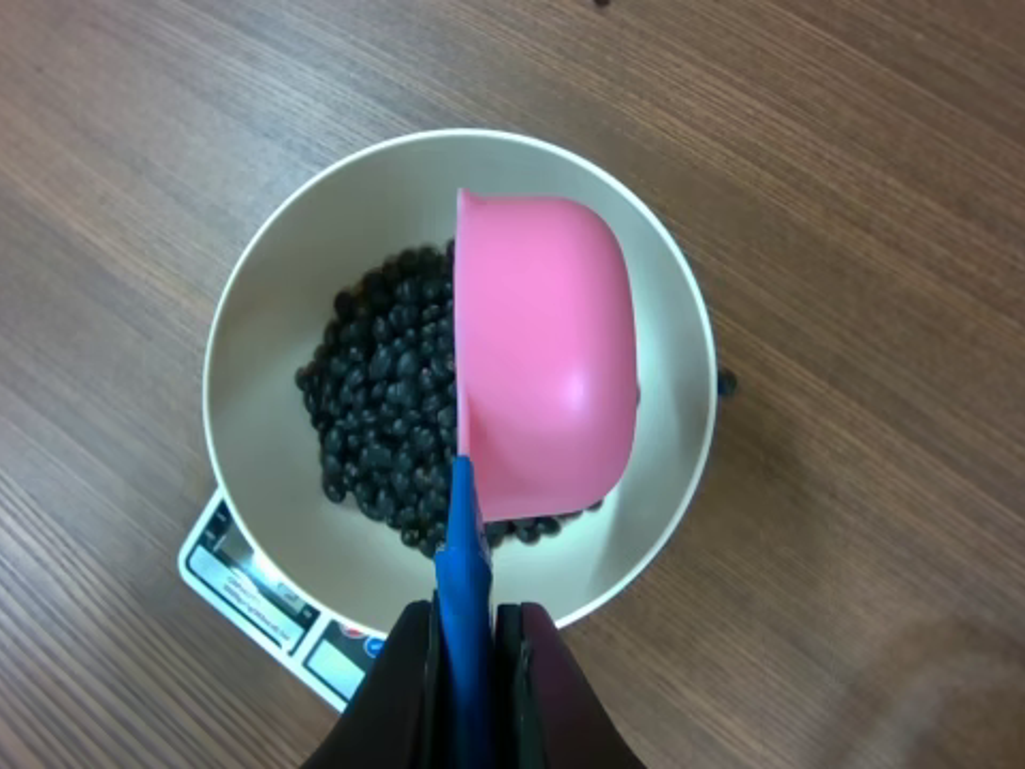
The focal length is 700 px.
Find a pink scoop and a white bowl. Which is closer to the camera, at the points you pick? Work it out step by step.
Pink scoop: at (545, 353), depth ~ 13.0 cm
White bowl: at (370, 210), depth ~ 25.8 cm
Comparison: 13.0 < 25.8
Answer: pink scoop
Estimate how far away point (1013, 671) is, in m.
0.28
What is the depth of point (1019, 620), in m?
0.28
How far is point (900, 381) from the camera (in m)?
0.29
